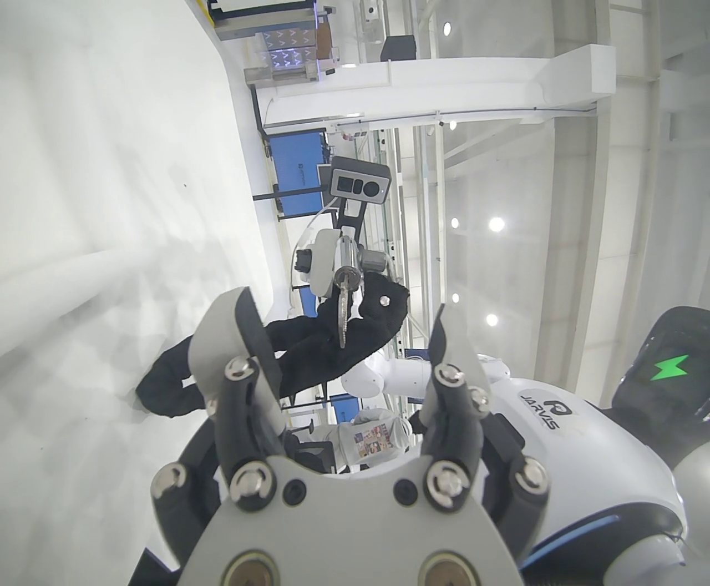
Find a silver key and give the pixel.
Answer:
(343, 310)

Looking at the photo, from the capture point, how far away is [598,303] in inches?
146.10

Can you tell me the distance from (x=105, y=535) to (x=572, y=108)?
557.6 cm

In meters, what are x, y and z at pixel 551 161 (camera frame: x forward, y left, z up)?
(3.786, -3.061, 2.089)

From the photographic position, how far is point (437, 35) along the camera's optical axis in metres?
4.146

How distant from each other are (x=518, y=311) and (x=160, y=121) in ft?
18.299

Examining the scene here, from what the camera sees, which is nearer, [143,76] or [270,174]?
[143,76]

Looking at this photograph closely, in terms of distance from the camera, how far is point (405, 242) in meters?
5.825

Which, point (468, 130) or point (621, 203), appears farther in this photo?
point (468, 130)

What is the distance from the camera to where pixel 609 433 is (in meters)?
0.334

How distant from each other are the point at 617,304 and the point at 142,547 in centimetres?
543.8

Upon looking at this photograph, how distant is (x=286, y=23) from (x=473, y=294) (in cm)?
509.1

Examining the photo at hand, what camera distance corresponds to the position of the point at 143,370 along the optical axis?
22.5 centimetres

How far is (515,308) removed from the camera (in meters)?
4.779

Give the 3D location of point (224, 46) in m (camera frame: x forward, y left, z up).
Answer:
(3.025, 1.491, 3.105)

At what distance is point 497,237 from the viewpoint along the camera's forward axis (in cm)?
467.2

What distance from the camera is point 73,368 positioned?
160mm

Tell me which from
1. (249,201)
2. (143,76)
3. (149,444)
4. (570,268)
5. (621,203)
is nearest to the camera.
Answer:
(149,444)
